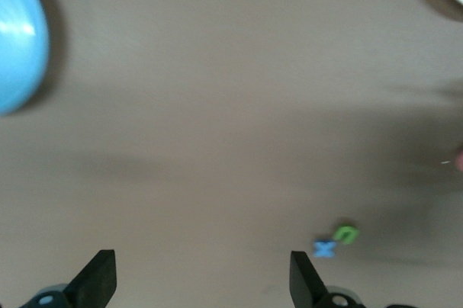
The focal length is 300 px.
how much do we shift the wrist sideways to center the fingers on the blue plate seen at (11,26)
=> Close to 23.5 cm to the left.
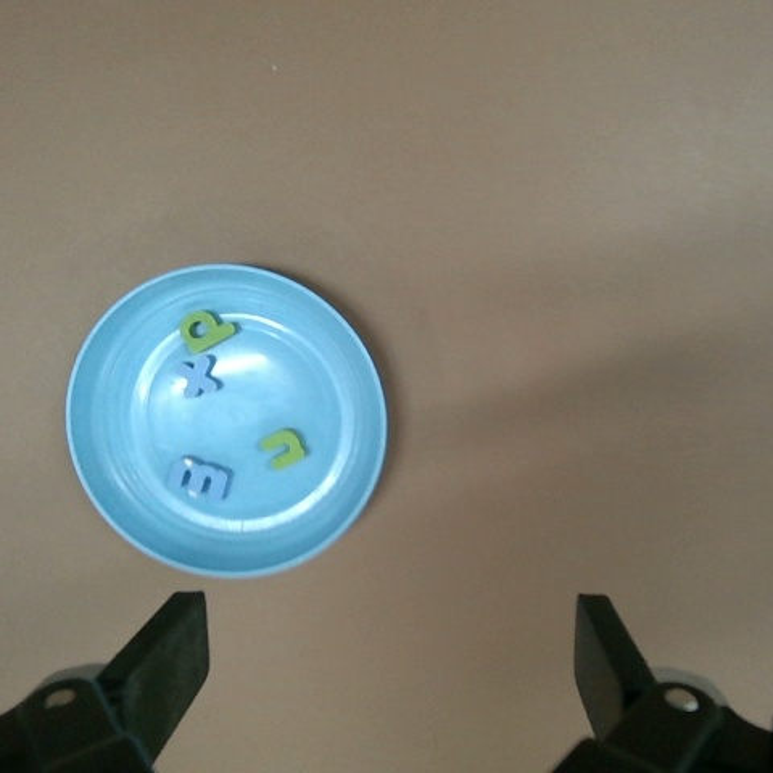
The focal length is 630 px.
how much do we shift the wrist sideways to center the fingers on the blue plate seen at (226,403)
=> Close to 12.5 cm to the left.
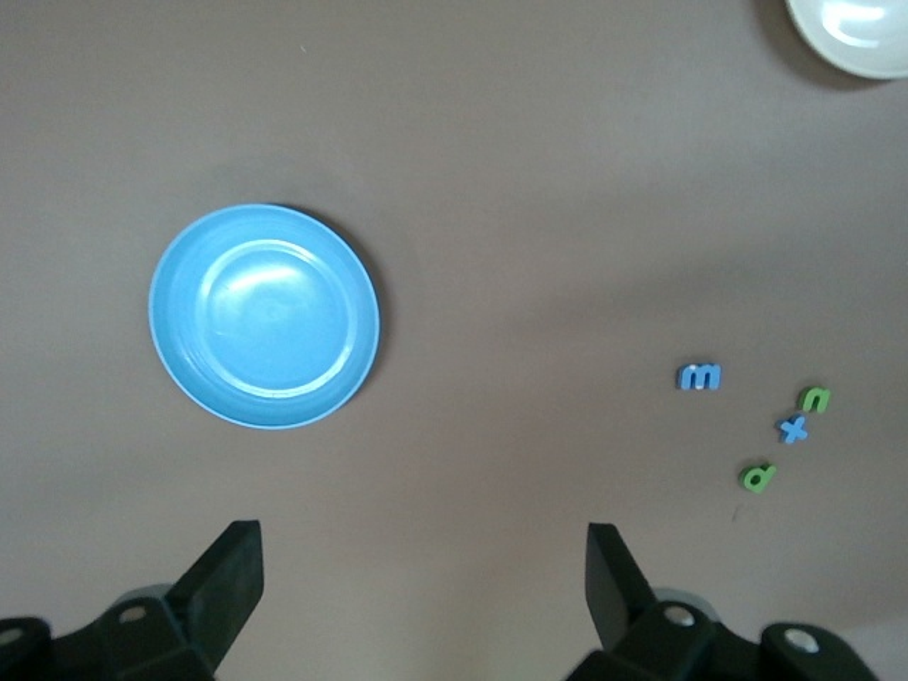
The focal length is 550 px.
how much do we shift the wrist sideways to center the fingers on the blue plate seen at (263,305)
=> Close to 16.7 cm to the left.
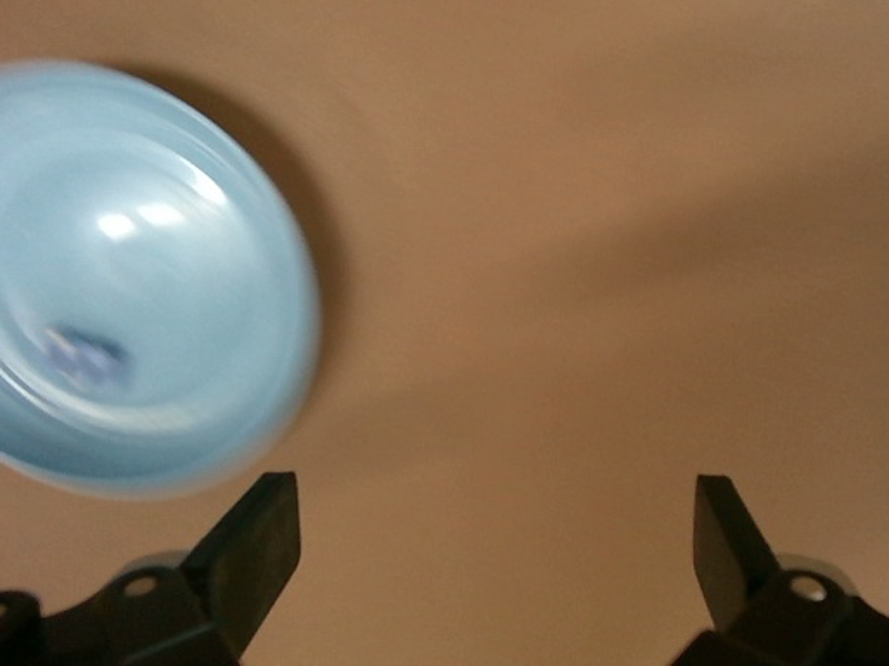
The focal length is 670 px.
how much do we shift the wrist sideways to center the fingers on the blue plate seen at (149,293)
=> Close to 17.8 cm to the left.
